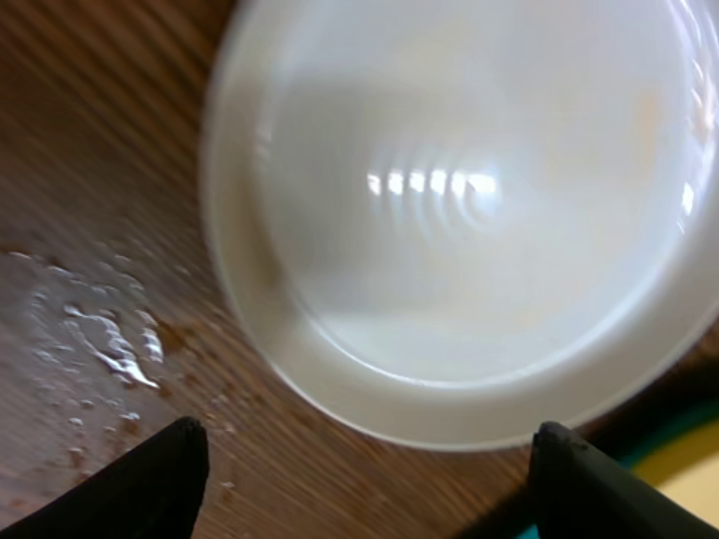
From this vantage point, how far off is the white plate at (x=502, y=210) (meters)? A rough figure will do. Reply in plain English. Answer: From the lens, the white plate at (x=502, y=210) is about 0.17m away.
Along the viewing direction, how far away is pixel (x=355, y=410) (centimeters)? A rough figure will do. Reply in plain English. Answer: The distance between the lens and pixel (x=355, y=410) is 18cm.
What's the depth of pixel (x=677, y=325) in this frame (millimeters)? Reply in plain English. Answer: Pixel (x=677, y=325) sits 200mm from the camera.
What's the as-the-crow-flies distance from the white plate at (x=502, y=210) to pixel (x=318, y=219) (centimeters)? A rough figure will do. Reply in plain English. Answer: Pixel (x=318, y=219) lies at a distance from the white plate at (x=502, y=210) of about 7cm.
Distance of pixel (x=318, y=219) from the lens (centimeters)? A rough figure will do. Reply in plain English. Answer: The distance from the camera to pixel (x=318, y=219) is 16cm.
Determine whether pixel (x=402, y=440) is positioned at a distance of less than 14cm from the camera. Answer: Nope
